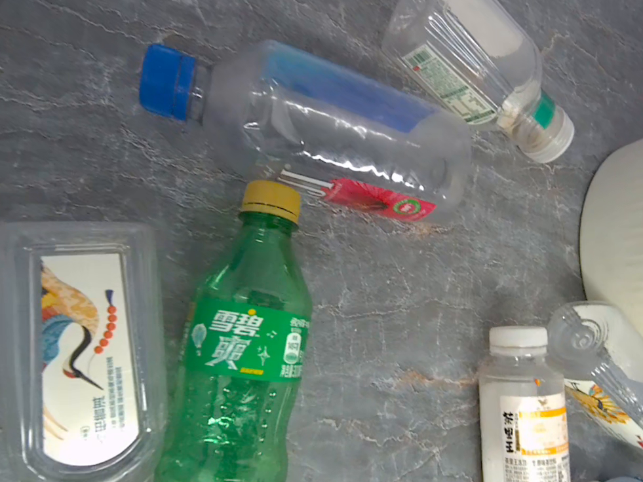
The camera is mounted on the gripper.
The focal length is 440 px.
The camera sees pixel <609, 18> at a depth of 43.6 cm.
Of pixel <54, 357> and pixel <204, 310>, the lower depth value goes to pixel <54, 357>.
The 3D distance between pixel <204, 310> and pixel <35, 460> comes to 8.1 cm.
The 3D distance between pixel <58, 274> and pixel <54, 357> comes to 3.0 cm.
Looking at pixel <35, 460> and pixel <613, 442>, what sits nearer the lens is pixel <35, 460>.
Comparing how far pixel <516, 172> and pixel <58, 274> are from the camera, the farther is pixel <516, 172>.
